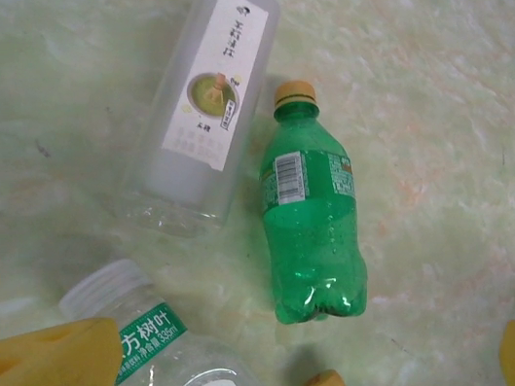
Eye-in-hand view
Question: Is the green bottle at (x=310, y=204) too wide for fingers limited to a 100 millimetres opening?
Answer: no

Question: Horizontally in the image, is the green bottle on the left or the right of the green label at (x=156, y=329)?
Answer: right

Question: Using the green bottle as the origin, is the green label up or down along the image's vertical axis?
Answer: down

